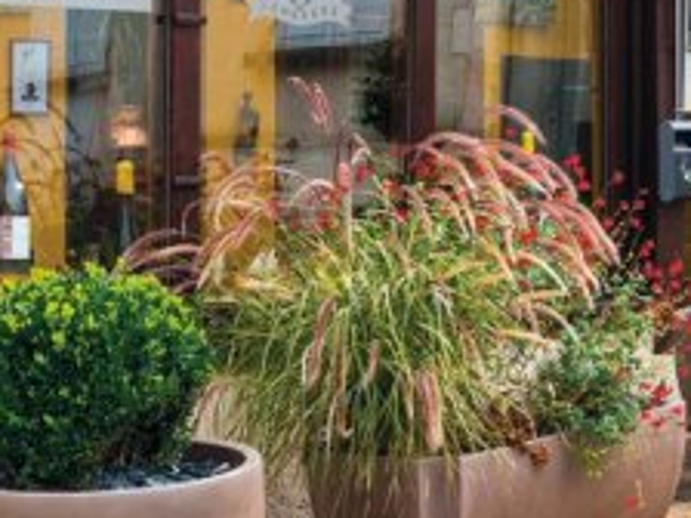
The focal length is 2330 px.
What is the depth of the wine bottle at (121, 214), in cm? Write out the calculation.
Endpoints: (125, 154), (119, 259)
Real span ≈ 33.3 cm
Span in pixels = √((125 − 119)² + (259 − 154)²) = 105 px
Distance from the camera = focal length × real span ÷ span in pixels = 2330 × 33.3 ÷ 105 = 738.9 cm
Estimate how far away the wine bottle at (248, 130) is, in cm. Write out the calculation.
Endpoints: (250, 91), (240, 161)
Real span ≈ 23.7 cm
Span in pixels = √((250 − 240)² + (161 − 91)²) = 71 px
Distance from the camera = focal length × real span ÷ span in pixels = 2330 × 23.7 ÷ 71 = 777.8 cm
